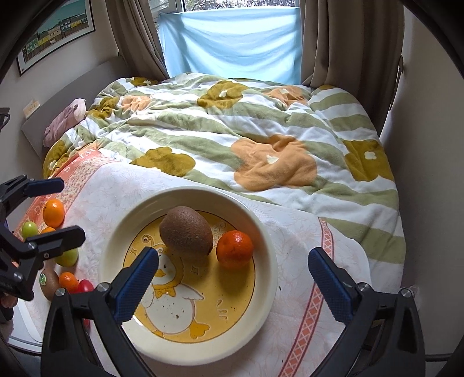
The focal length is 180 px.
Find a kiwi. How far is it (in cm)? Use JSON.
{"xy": [184, 230], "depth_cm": 16.7}
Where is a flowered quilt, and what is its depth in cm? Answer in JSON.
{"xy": [297, 147], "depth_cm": 52.9}
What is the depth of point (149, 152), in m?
0.61
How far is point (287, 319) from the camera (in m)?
0.15
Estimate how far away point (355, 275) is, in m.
0.15
